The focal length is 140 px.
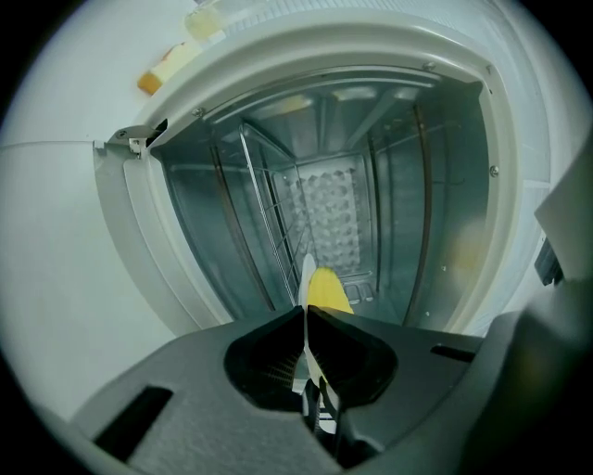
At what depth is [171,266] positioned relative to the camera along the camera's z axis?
2.92 inches

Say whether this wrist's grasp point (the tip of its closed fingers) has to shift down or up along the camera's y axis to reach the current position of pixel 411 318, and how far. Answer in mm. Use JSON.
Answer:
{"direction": "down", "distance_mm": 56}

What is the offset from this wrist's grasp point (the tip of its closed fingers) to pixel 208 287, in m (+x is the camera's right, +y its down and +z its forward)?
(-0.079, -0.015, -0.016)

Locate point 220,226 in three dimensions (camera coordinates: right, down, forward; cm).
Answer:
(-7.7, -1.0, 12.7)

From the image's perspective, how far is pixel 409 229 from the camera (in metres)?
0.171

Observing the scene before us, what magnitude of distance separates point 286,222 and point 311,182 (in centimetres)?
9.7

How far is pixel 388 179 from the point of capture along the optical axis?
0.614 ft

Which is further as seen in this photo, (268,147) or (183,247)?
(268,147)

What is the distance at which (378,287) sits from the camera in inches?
10.72

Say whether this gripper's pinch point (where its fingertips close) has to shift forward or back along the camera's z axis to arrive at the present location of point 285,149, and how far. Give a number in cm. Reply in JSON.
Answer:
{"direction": "forward", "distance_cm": 4.5}

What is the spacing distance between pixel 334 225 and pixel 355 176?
109 millimetres

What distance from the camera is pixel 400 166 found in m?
0.151

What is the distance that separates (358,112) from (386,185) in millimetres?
149

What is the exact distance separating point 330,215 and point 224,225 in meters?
0.212

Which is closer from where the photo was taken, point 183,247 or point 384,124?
point 183,247

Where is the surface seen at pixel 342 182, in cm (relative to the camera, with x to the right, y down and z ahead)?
(8.3, -10.7, 25.5)

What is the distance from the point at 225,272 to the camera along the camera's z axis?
12.7 centimetres

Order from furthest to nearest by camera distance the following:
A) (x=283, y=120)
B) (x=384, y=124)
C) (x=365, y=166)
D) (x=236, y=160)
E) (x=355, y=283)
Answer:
1. (x=355, y=283)
2. (x=365, y=166)
3. (x=236, y=160)
4. (x=384, y=124)
5. (x=283, y=120)

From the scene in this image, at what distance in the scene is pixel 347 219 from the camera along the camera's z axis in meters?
0.283

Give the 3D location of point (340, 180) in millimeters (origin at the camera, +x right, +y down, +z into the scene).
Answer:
(79, -110, 253)

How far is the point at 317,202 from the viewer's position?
280 mm

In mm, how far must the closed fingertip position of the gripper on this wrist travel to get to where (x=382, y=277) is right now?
225

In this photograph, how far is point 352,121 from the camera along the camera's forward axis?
0.097 metres

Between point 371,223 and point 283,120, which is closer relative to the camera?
point 283,120

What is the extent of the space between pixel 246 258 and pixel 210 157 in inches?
4.05

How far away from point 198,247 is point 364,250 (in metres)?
0.306

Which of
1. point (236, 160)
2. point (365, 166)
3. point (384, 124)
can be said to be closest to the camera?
point (384, 124)
